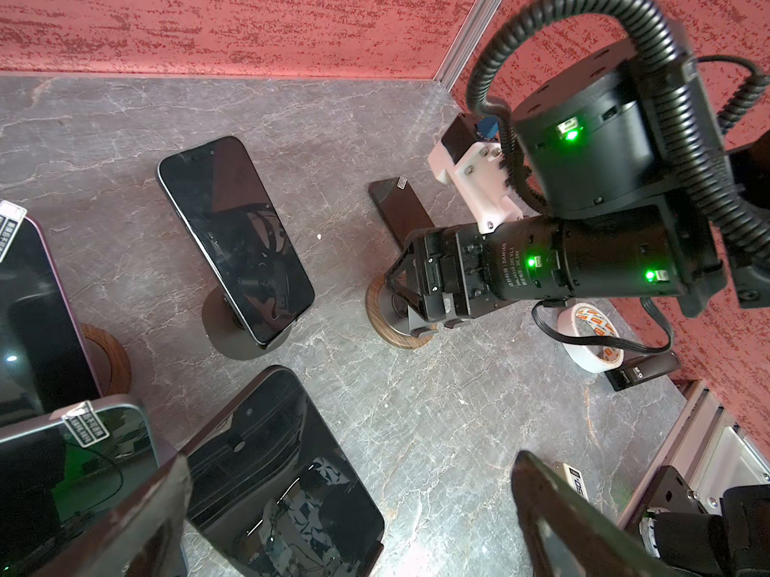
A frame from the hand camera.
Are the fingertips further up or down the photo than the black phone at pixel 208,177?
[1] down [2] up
[1]

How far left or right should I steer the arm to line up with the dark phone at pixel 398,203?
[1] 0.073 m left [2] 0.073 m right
[2]

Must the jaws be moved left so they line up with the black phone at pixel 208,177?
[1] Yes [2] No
[1]

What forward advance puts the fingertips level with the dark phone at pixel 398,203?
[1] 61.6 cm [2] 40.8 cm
[2]

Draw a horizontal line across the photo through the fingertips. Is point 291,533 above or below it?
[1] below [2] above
[1]

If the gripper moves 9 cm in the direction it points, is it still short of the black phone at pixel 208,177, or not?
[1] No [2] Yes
[2]

